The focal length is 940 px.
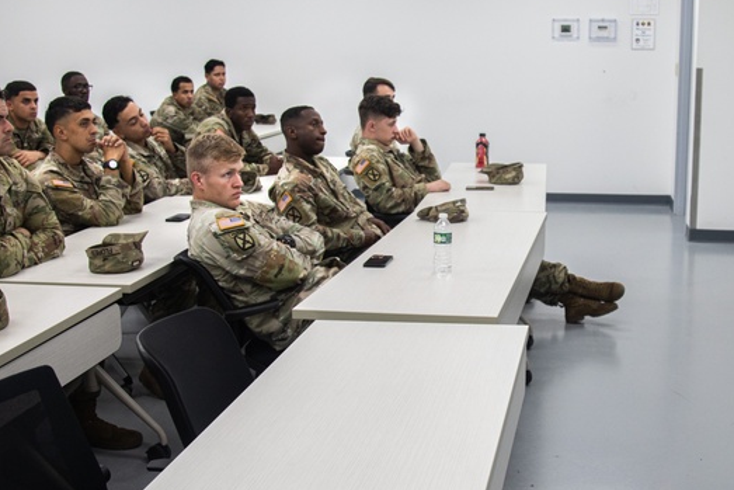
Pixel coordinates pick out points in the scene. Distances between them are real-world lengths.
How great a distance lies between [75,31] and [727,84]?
21.8ft

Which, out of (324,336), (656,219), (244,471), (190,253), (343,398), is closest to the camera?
(244,471)

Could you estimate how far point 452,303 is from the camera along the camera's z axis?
305 centimetres

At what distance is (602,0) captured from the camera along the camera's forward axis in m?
8.91

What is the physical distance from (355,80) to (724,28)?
3.79 meters

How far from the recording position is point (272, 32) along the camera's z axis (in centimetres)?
969

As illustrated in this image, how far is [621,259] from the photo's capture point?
689 cm

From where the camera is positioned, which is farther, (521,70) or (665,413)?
(521,70)

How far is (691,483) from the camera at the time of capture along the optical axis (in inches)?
131

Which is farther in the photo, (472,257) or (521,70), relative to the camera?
(521,70)

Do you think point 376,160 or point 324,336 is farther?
point 376,160

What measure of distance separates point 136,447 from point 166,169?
3005 millimetres

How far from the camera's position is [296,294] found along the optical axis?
149 inches

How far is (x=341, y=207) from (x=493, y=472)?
9.40 feet

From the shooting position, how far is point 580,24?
9.00m

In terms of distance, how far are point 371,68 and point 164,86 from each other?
2.21m

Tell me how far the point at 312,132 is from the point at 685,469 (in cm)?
230

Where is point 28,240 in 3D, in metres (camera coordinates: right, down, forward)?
(-1.34, -0.01, 3.86)

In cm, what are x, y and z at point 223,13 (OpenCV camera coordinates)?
(-145, -236, 977)

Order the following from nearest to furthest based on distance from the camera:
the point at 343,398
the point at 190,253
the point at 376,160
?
the point at 343,398
the point at 190,253
the point at 376,160

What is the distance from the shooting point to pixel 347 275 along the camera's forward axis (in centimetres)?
351

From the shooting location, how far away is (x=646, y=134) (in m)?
9.07

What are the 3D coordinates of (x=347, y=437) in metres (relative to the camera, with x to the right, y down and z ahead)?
(-0.04, 0.42, 2.06)
